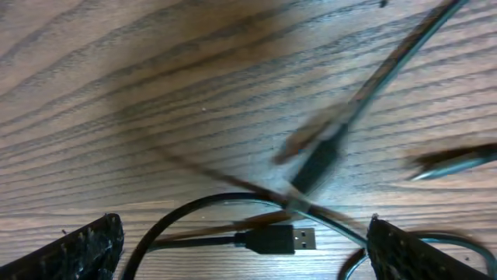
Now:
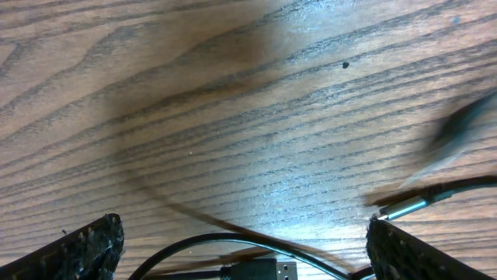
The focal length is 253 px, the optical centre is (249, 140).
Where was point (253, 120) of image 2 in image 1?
[273, 71]
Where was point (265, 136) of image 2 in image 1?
[285, 90]
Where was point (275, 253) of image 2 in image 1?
[293, 219]
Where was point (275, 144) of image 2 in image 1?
[296, 99]
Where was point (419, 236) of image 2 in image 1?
[449, 205]
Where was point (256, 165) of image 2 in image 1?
[275, 123]
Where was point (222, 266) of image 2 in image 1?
[236, 232]
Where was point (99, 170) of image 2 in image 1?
[107, 128]
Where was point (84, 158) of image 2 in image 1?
[90, 114]
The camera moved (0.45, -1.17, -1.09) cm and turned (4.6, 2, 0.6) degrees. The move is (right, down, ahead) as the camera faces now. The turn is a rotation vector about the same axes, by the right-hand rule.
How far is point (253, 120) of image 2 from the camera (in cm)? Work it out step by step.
Match in image 1: (273, 71)
Lens distortion: small
Without the rotation = (273, 71) rotated by (-4.6, -2, -0.6) degrees = (263, 92)
Disparity in y = 92 − 120 = -28 px
Pixels from centre = 92 − 140 = -48 px
Depth = (focal length × move down − pixels from centre × move ahead) / disparity = (253 × (-1.17) − (-48) × (-1.09)) / (-28) = (-296.01 − 52.32) / (-28) = -348.33 / (-28) = 12.4 cm
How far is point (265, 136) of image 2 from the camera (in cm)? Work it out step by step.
Match in image 1: (285, 90)
Lens distortion: small
Without the rotation = (285, 90) rotated by (-4.6, -2, -0.6) degrees = (275, 111)
Disparity in y = 111 − 136 = -25 px
Pixels from centre = 111 − 140 = -29 px
Depth = (focal length × move down − pixels from centre × move ahead) / disparity = (253 × (-1.17) − (-29) × (-1.09)) / (-25) = (-296.01 − 31.61) / (-25) = -327.62 / (-25) = 13.1 cm
